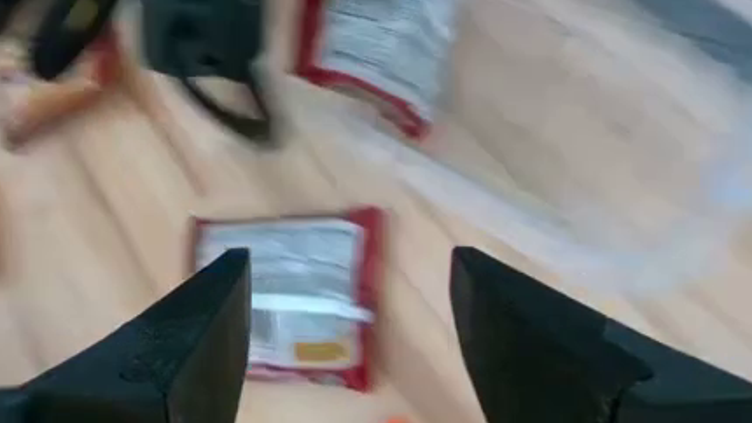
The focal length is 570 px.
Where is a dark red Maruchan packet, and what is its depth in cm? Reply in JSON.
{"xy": [317, 254], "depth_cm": 37.3}
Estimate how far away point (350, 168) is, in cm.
41.4
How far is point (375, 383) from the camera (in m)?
0.37
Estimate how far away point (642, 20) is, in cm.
35.7
